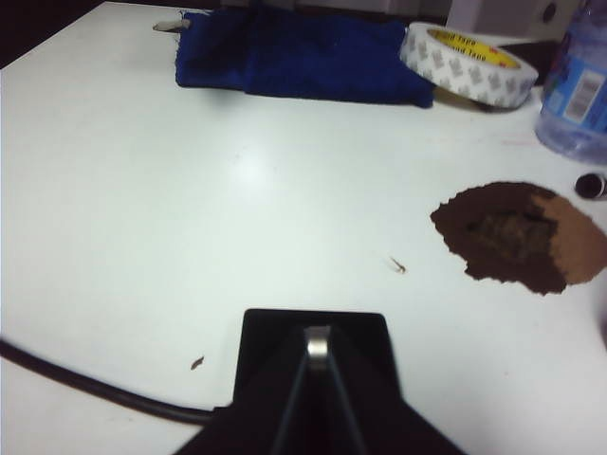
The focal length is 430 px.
For this image, determine the depth of the surface at column 85, row 90. The surface at column 85, row 90 sits about 0.320 meters away.
Which one's nearer, the surface at column 184, row 29 or the surface at column 466, row 242? Going with the surface at column 466, row 242.
whats closer to the camera the surface at column 401, row 82 or the surface at column 158, row 348 Looks like the surface at column 158, row 348.
Work out whether the surface at column 16, row 216 or the surface at column 377, row 95 is the more distant one. The surface at column 377, row 95 is further.
